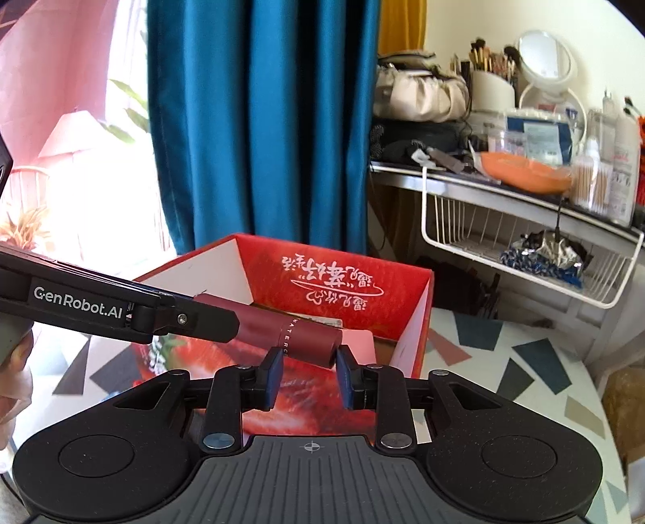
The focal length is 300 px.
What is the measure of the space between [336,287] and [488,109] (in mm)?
608

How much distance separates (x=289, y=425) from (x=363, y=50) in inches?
20.73

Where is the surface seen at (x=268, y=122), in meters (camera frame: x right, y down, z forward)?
(-0.068, -0.266, 0.451)

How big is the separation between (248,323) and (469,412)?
0.398ft

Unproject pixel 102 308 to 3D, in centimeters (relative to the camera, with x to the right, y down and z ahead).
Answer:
(-6.7, 0.9, 8.1)

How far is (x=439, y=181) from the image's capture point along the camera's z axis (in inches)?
16.44

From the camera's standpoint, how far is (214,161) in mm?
507

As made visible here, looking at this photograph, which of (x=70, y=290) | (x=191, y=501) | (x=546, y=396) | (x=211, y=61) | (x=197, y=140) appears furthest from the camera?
(x=197, y=140)

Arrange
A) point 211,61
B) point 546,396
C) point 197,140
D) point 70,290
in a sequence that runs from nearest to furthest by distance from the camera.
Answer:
1. point 70,290
2. point 546,396
3. point 211,61
4. point 197,140

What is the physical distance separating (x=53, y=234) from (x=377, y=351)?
91.0 centimetres

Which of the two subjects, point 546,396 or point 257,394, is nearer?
point 257,394

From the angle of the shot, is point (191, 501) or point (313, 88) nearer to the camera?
point (191, 501)

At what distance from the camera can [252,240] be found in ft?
1.47

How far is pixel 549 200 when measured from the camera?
296 millimetres

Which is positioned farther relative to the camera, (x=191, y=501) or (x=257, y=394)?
(x=257, y=394)

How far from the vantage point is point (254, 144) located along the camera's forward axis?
1.601 feet

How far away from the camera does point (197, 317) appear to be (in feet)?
0.42

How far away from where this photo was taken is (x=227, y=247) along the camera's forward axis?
0.45 m

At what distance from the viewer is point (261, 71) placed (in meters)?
0.40

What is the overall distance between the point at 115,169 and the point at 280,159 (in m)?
0.61

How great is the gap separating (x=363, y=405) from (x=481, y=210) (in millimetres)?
579

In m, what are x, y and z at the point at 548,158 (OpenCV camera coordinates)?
(0.504, -0.260, 0.444)

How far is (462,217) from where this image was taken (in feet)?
1.74
